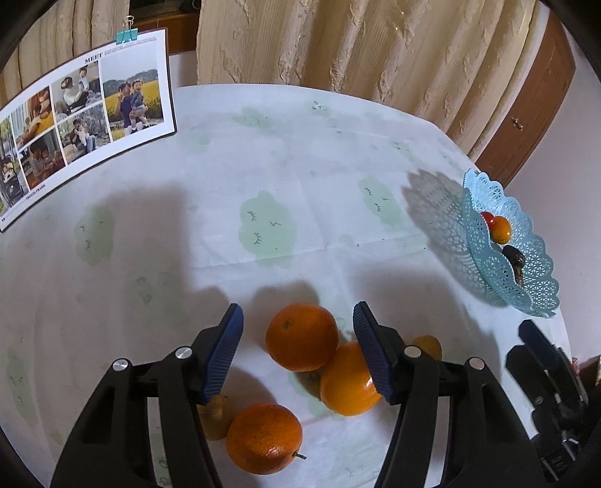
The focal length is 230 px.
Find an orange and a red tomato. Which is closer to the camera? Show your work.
Orange: pixel (301, 338), depth: about 10.7 cm
Red tomato: pixel (489, 217), depth: about 22.9 cm
Compare the depths: 10.7 < 22.9
Closer to the camera: orange
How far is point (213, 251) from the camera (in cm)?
15.7
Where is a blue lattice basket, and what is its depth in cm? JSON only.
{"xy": [489, 192], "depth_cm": 25.0}
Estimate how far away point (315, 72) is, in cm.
49.1
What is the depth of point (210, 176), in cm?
19.9
